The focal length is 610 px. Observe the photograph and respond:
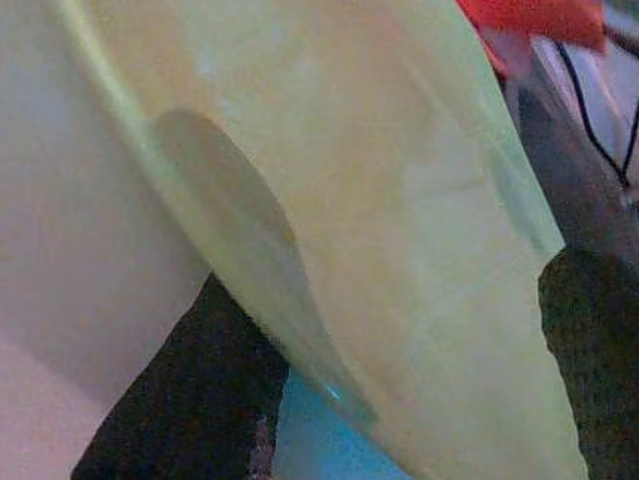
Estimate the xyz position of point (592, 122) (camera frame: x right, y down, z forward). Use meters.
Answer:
(0.248, -0.106, 0.529)

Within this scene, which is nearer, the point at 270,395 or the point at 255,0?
the point at 270,395

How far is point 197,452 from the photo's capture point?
0.064 m

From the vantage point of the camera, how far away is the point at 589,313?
7.9 centimetres

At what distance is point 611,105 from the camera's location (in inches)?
20.57

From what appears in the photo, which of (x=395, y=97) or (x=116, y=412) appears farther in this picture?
(x=395, y=97)

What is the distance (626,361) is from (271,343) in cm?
4.4

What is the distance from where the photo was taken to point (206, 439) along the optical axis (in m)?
0.065

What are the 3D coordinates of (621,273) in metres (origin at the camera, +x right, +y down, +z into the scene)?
(0.044, 0.005, 0.084)

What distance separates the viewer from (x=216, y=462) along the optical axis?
0.065m

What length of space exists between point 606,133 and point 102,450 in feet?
1.840

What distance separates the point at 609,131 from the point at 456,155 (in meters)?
0.402

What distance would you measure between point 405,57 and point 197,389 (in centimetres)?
16.7

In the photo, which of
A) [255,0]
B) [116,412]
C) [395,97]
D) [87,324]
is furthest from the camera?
[395,97]

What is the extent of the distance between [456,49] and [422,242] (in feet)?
0.368

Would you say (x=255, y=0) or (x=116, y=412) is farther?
(x=255, y=0)

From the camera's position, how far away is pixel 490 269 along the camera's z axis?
175 millimetres

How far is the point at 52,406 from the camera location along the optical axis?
0.089 m

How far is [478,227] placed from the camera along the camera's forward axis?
0.184 metres

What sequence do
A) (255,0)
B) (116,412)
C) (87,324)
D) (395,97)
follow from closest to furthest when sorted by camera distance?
(116,412) < (87,324) < (255,0) < (395,97)

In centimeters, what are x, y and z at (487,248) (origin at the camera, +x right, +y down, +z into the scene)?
(5.2, 0.3, 18.1)

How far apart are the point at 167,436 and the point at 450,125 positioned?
17.1 cm

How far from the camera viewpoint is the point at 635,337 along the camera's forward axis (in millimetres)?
72
